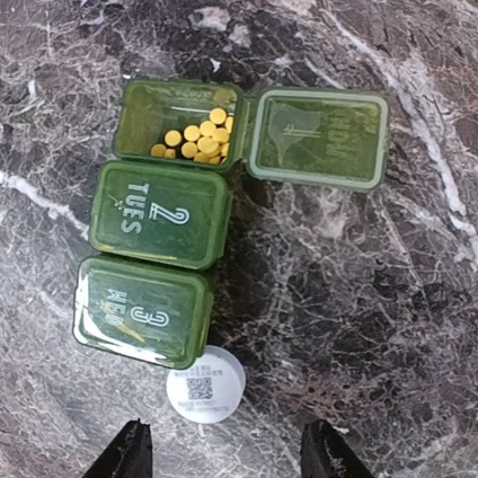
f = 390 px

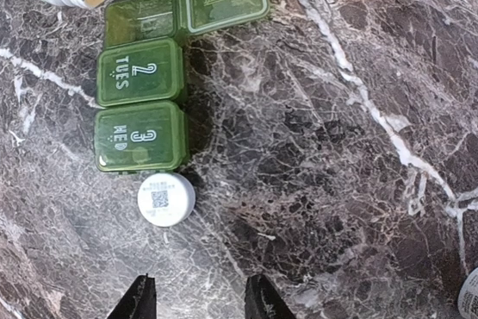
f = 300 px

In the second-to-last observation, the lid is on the left.
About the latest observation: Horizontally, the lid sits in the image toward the left.
